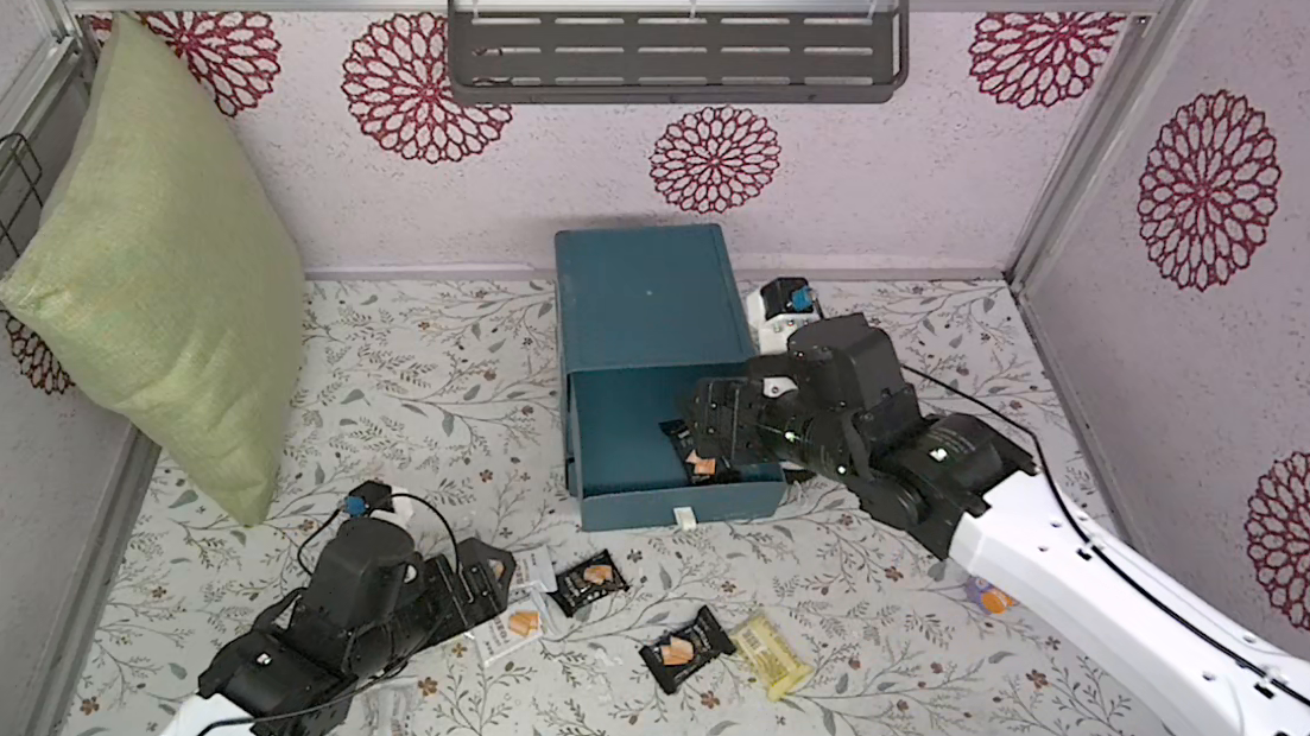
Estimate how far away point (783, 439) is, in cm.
67.3
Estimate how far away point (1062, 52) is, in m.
1.04
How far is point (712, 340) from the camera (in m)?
0.88
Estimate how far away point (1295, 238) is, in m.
0.82
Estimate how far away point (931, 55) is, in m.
1.04
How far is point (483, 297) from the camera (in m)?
1.23
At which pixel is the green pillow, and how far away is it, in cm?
(188, 336), 85.9 cm
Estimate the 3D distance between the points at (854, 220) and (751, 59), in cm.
36.9
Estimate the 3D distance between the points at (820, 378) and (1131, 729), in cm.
57.4
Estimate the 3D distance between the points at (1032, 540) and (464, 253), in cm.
90.2
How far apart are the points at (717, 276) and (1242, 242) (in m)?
0.53
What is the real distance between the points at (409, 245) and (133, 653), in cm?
61.6
